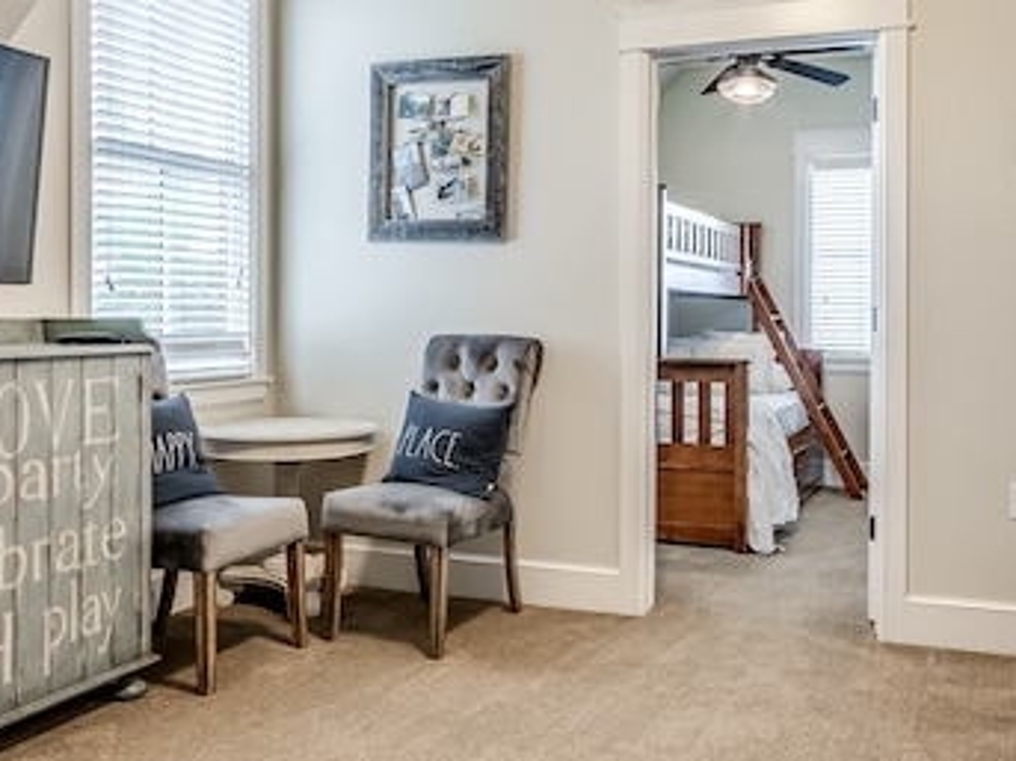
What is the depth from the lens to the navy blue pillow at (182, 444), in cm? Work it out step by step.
Opposite edges: (162, 397), (187, 501)
Actual span across the view ≈ 33.7 cm
Span in the image = √((187 − 162)² + (501 − 397)²) = 107 px
Focal length ≈ 1000 px
Depth = focal length × actual span ÷ span in the image = 1000 × 33.7 ÷ 107 = 315.0 cm
